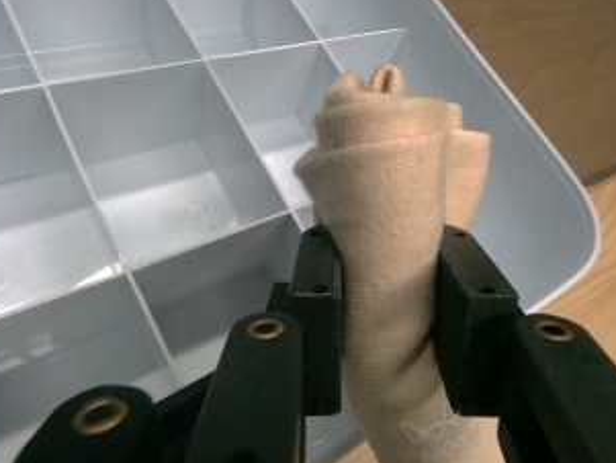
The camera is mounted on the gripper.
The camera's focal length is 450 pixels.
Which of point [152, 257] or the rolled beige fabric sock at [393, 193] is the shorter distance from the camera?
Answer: rolled beige fabric sock at [393, 193]
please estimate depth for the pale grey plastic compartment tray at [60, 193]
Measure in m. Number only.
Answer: 0.207
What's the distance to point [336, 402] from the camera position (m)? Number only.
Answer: 0.078
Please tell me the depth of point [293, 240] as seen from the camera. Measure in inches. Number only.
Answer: 7.0
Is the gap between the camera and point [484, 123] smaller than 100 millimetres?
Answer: Nope.
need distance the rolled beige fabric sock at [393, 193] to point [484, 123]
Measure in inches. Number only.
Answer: 6.6
